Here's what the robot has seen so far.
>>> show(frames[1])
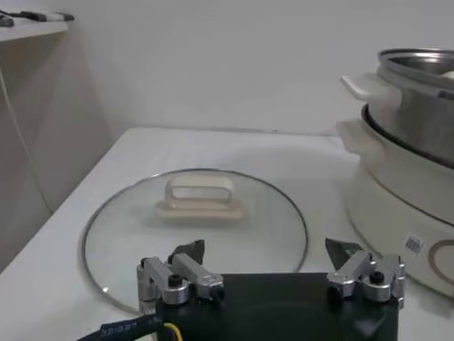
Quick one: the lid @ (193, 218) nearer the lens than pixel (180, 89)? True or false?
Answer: true
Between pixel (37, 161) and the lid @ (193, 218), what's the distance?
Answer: around 54.3 cm
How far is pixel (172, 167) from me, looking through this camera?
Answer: around 54.7 cm
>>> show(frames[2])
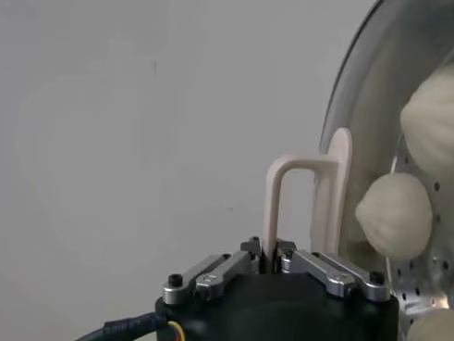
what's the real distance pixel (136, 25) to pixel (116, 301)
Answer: around 48.0 cm
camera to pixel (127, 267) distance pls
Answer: around 55.8 cm
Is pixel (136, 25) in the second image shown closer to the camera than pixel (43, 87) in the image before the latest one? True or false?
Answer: true
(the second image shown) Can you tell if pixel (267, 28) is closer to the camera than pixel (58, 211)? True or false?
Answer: true
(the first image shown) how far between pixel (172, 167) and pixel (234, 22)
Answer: around 30.8 cm
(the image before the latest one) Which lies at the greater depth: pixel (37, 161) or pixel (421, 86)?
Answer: pixel (37, 161)
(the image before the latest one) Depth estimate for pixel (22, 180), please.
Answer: around 78.6 cm
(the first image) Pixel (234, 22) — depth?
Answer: around 59.6 cm
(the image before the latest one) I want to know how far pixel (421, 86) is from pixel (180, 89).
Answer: around 49.6 cm
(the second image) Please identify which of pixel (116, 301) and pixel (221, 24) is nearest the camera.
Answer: pixel (221, 24)
